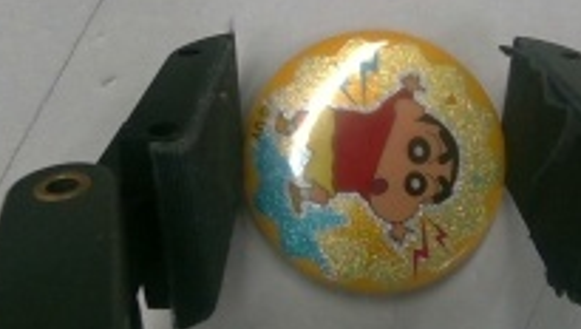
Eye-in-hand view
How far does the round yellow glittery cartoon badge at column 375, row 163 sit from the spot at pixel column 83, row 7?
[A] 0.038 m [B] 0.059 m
[B] 0.059 m
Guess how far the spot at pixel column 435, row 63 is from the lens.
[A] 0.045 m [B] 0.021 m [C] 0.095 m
[C] 0.095 m
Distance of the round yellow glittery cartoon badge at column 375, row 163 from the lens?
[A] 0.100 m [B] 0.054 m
[A] 0.100 m
